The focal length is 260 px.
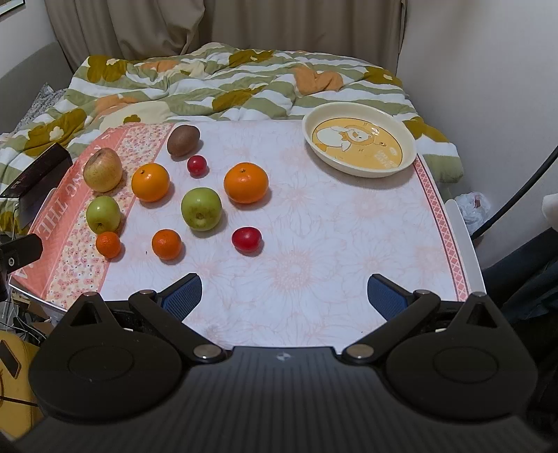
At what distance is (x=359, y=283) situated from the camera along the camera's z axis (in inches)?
11.20

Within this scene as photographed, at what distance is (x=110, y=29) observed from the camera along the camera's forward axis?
99.1 cm

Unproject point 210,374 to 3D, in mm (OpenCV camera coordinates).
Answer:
(-16, 35, 48)

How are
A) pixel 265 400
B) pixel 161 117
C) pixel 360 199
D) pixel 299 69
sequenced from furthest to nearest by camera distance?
pixel 299 69
pixel 161 117
pixel 360 199
pixel 265 400

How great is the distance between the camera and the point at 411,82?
43.90 inches

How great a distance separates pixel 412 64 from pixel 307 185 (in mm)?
1183

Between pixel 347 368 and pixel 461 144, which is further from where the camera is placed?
pixel 461 144

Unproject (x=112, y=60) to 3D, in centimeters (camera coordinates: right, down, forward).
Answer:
(-83.6, -75.9, 90.3)

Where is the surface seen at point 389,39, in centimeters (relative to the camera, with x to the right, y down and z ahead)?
(61.1, -99.5, 114.3)

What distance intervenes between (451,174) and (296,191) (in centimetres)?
48.4

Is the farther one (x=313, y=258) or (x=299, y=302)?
(x=313, y=258)

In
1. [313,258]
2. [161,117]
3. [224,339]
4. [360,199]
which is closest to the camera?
[224,339]

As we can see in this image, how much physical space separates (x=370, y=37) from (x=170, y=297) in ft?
5.49

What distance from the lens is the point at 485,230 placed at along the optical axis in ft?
1.71

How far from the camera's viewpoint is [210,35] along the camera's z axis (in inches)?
47.71

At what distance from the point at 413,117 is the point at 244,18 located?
1114mm

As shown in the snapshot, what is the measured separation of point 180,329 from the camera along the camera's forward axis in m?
0.07

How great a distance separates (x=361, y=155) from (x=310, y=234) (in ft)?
0.59

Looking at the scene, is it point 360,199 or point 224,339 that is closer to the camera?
point 224,339

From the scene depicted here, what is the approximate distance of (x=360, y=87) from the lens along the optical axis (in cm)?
94.4

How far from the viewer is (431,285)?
0.913 feet

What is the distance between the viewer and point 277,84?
85.6 cm

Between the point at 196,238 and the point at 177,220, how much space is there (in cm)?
4.4
